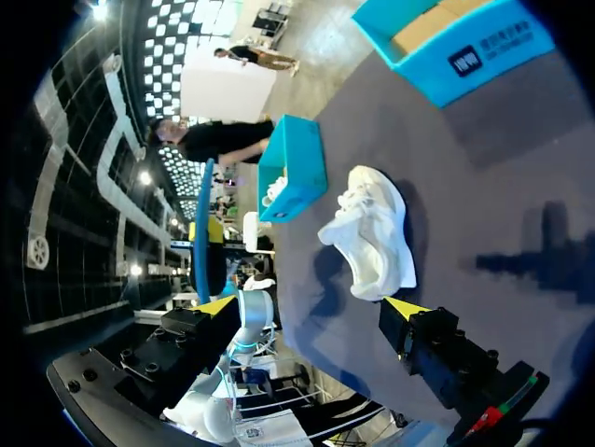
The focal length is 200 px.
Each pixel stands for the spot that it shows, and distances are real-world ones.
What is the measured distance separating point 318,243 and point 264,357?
4.08 meters

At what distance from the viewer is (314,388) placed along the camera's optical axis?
209.0cm

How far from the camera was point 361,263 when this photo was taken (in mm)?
351

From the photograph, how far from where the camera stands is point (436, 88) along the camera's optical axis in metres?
0.20

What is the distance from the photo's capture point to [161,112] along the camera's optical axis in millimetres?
4755

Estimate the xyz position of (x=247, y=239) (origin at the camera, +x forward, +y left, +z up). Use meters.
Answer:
(2.076, 0.542, -0.169)

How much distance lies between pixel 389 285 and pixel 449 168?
230 millimetres

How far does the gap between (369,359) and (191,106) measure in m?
6.86

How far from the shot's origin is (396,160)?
1.187 ft

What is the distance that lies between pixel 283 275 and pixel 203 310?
910mm

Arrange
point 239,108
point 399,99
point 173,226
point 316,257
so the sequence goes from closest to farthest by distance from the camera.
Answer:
point 399,99 < point 316,257 < point 239,108 < point 173,226

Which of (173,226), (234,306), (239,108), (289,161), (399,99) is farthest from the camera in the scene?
(173,226)

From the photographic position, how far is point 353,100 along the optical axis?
0.49m

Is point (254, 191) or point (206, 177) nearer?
point (206, 177)

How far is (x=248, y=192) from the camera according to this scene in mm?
5416

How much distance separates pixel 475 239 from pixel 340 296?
0.40 metres

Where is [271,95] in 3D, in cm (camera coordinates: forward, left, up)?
(466.7, 77.9, 360.3)

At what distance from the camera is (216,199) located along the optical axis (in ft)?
23.39

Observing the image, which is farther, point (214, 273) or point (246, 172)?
point (246, 172)

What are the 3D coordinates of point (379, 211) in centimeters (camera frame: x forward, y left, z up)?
(33.6, -14.9, 2.3)

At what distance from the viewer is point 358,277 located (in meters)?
0.34

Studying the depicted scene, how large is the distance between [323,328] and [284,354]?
127.51 inches
